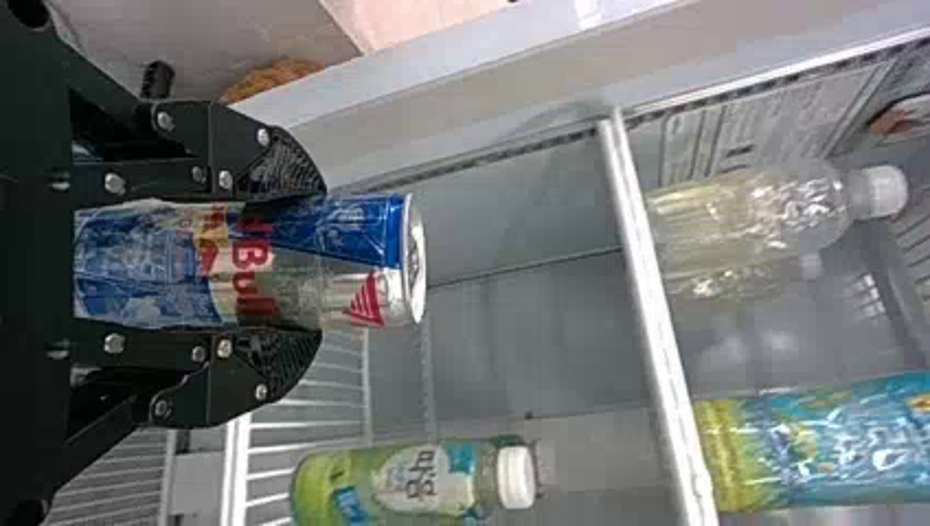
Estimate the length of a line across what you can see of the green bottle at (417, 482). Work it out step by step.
Physical size ≈ 17.9 cm
Opposite edges: (292, 488), (533, 478)
Size in pixels = sqrt((533 - 292)^2 + (488 - 478)^2) = 241 px
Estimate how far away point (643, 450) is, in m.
0.535
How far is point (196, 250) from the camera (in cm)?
15.9
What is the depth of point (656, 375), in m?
0.244
